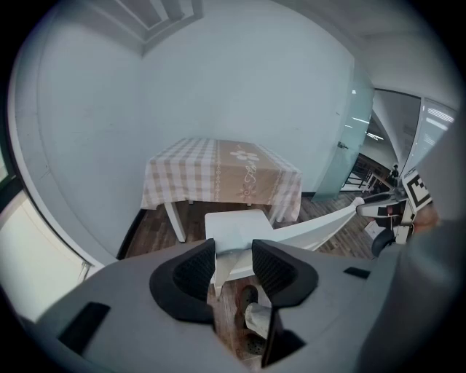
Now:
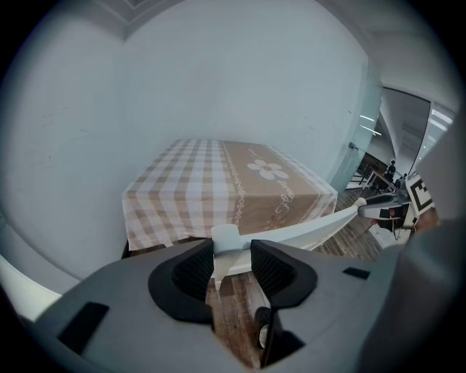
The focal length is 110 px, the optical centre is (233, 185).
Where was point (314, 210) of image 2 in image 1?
[282, 186]
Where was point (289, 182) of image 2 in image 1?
[257, 162]
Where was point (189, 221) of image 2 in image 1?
[186, 183]
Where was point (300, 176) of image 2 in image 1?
[270, 160]
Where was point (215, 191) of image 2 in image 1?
[203, 161]
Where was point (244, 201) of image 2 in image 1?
[220, 168]
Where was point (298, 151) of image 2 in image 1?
[286, 149]
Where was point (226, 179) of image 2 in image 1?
[212, 157]
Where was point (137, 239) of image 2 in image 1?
[149, 196]
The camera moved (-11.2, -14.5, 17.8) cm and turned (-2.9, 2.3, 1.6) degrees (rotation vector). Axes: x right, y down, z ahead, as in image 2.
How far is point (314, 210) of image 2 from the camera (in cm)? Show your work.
Same point in image 1: (282, 186)
Lens distortion: too large to triangulate
Depth ≈ 42.3 cm
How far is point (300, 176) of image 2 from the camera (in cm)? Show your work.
Same point in image 1: (270, 160)
Lens distortion: too large to triangulate
Depth ≈ 45.0 cm
